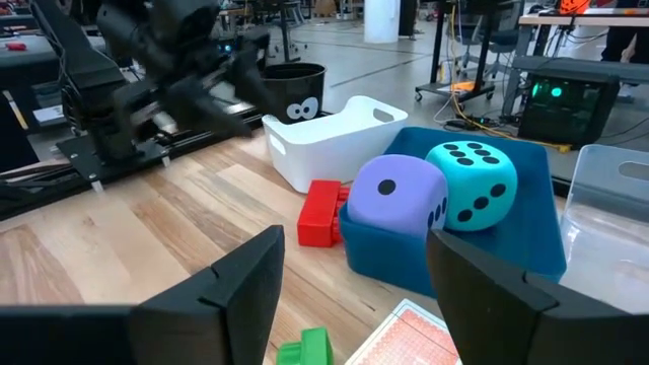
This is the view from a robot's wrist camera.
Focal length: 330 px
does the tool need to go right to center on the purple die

Yes

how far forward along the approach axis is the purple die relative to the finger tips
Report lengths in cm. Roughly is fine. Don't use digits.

Eighteen centimetres

